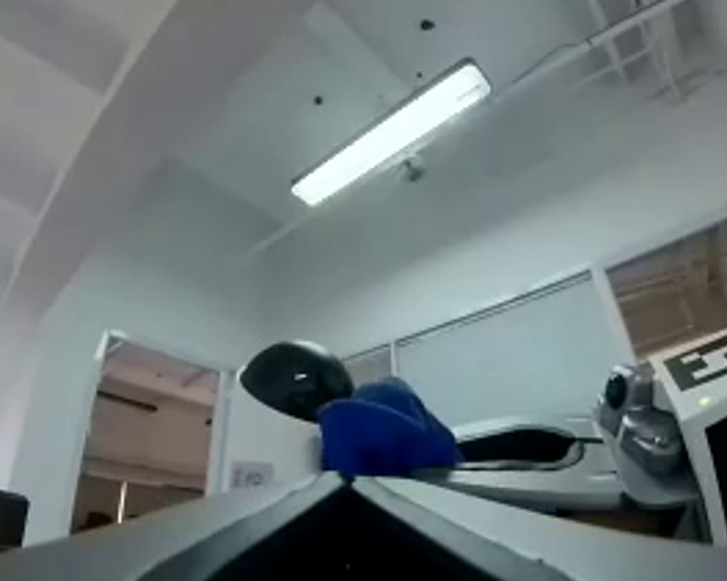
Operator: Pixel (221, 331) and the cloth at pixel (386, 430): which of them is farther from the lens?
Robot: Pixel (221, 331).
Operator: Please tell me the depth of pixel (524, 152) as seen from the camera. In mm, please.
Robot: 2679 millimetres.
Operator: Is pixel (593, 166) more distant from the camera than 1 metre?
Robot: Yep.
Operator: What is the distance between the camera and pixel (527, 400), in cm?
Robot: 212.2 centimetres.
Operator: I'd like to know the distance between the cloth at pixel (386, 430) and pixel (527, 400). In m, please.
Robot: 2.179 metres.
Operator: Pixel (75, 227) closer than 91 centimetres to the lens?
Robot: Nope.
